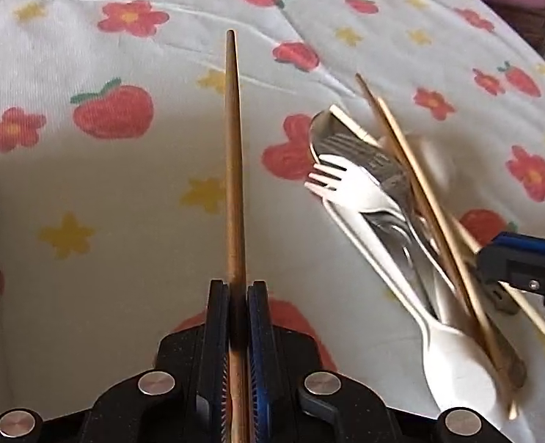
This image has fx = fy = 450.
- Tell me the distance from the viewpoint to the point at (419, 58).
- 36.0 cm.
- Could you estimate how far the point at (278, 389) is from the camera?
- 8.1 cm.
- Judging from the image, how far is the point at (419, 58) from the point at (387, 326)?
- 25.3 cm.
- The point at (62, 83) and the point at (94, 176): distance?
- 8.1 cm.
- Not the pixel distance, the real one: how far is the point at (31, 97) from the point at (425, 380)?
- 27.1 cm.
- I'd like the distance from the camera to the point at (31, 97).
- 24.1 cm.
